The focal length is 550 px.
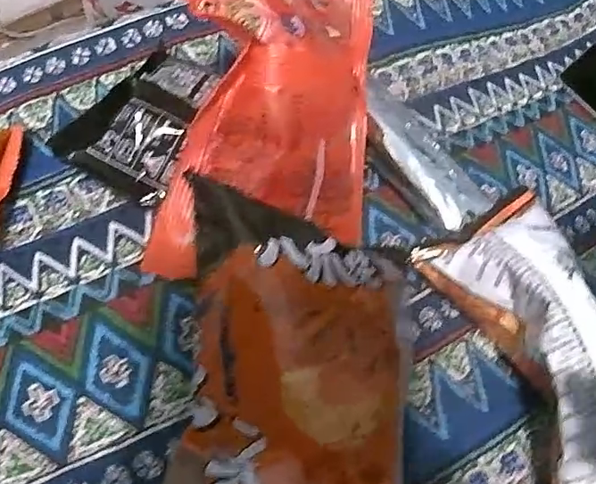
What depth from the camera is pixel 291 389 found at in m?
0.142

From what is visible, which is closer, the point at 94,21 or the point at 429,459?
the point at 429,459

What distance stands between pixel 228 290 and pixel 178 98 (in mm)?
118

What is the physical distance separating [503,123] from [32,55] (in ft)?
0.896

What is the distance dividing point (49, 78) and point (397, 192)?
189 millimetres

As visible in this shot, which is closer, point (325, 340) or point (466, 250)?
point (325, 340)

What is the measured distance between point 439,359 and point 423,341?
0.036 feet

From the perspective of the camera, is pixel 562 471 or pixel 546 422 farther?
pixel 546 422

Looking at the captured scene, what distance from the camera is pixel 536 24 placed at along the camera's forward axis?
0.375 metres

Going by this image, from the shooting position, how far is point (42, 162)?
0.245 meters

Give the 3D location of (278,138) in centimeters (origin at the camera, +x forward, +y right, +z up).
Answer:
(19.4, -0.6, 3.7)

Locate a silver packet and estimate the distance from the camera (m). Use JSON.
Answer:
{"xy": [424, 157], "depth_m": 0.264}

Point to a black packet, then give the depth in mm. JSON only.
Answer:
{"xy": [138, 135], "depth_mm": 223}

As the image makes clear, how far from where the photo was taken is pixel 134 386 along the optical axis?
0.672ft

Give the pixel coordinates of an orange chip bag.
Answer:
[285,451]

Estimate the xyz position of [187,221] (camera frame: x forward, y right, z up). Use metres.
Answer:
(0.203, -0.041, 0.008)

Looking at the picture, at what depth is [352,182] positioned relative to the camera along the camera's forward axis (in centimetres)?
22.7

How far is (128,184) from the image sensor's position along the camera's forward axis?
0.727ft

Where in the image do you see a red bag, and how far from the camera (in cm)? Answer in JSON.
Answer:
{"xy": [281, 94], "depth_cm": 19.0}

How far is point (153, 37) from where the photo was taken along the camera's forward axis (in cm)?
28.0

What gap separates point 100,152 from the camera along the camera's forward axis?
0.717ft
